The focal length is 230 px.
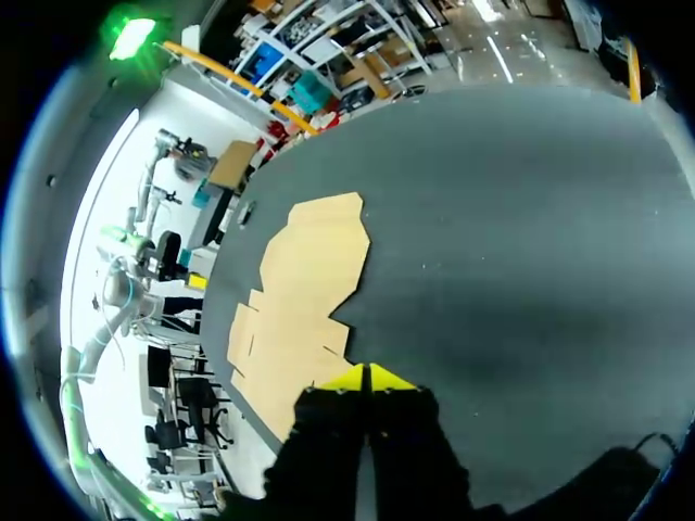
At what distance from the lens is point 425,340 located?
203 mm

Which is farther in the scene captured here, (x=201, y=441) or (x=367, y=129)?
(x=201, y=441)

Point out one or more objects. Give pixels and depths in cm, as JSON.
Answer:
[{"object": "box", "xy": [300, 288], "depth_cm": 33.8}]

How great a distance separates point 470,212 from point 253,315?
1.343ft

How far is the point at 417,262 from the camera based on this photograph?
0.232 meters

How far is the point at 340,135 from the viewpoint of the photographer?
16.96 inches

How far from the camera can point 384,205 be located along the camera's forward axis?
0.930 feet

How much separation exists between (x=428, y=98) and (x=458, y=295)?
14.08 inches

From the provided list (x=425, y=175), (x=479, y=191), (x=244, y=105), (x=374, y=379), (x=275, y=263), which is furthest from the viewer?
(x=244, y=105)

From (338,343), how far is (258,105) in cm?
389.6

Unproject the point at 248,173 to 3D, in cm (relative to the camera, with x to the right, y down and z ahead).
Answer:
(-79.3, -72.7, 129.5)

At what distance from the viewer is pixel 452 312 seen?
195mm

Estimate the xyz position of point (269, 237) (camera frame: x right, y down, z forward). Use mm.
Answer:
(-206, -92, 465)

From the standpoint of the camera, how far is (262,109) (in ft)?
8.411

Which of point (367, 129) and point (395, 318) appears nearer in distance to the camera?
point (395, 318)

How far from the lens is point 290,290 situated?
35.2 centimetres

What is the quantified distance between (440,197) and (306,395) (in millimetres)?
237

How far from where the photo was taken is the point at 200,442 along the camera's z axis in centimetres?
149.1
